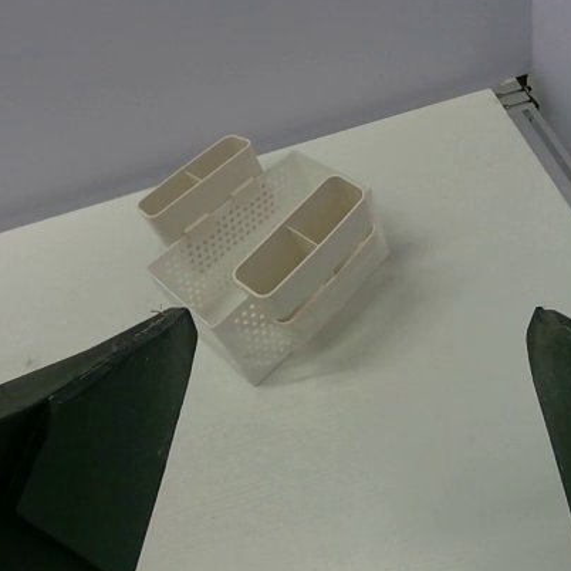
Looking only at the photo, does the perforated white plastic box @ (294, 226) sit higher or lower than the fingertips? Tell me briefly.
In the photo, the perforated white plastic box @ (294, 226) appears higher than the fingertips.
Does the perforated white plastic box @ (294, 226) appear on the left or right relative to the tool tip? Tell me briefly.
Left, judging by the image.
